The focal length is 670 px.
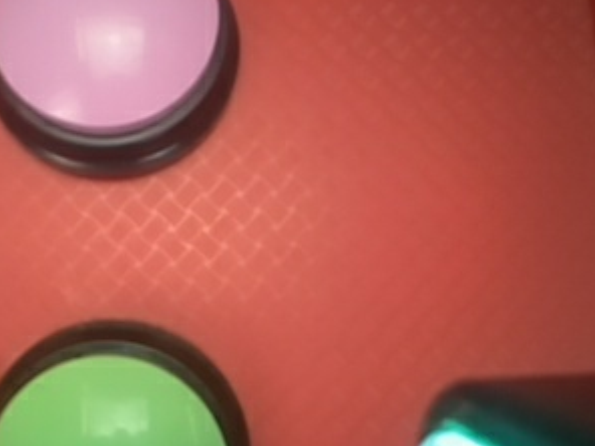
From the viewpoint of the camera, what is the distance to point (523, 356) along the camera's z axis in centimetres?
24.0

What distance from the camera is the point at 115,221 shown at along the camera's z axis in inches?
8.60

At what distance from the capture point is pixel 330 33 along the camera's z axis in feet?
0.788

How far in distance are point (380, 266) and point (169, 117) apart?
8.9cm

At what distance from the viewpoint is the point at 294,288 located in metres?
0.227

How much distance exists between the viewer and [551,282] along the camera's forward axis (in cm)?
24.5

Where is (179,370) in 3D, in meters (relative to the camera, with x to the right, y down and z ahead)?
(-0.034, 0.044, 0.192)

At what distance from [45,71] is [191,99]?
44 millimetres

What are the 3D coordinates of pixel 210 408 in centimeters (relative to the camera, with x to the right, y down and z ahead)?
(-2.4, 5.3, 18.8)

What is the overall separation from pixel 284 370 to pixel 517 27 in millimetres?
148

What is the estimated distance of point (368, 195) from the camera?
236 mm

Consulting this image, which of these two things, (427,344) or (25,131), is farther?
(427,344)

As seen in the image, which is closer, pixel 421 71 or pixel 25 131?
pixel 25 131

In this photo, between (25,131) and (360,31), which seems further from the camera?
(360,31)

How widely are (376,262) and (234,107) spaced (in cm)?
7.2

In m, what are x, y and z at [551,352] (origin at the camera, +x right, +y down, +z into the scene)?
(0.088, 0.045, 0.242)

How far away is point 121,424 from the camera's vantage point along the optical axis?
7.15 inches

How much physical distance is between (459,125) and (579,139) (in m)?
0.044

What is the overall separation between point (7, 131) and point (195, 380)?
0.107 meters

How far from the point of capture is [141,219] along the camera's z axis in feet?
0.723

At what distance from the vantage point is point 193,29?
0.195m
